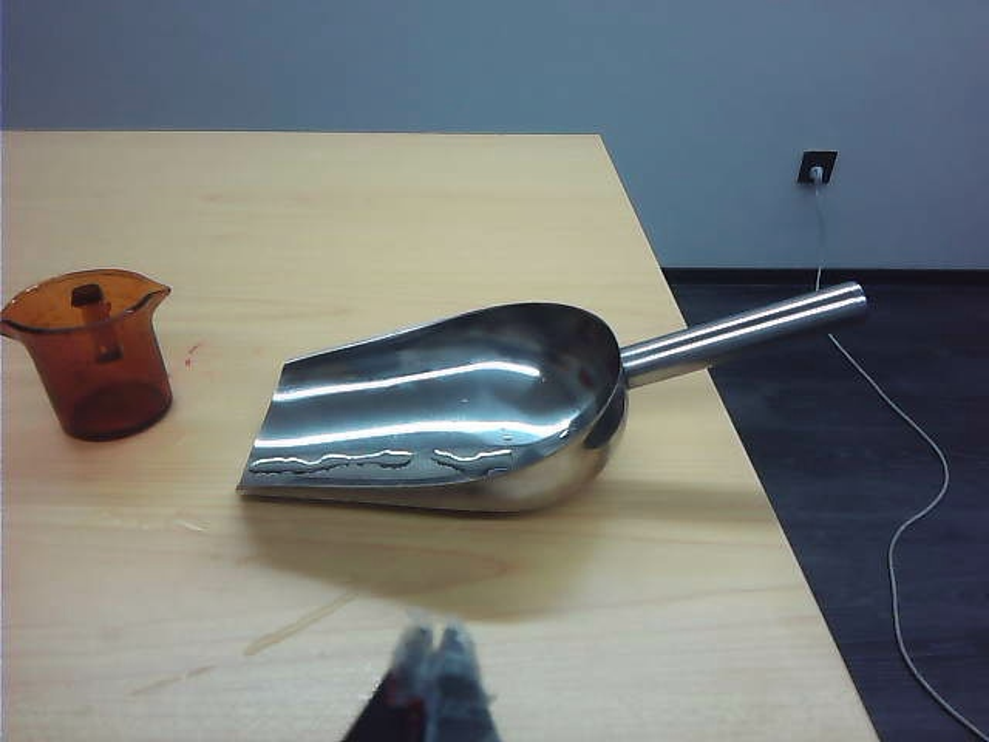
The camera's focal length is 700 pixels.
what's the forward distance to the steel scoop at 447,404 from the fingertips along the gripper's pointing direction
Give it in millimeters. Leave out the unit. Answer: 206
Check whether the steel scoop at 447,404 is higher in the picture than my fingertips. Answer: yes
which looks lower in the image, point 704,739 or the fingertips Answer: point 704,739
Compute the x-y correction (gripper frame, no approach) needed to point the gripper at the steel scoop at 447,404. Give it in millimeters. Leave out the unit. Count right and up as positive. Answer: (-21, -103)
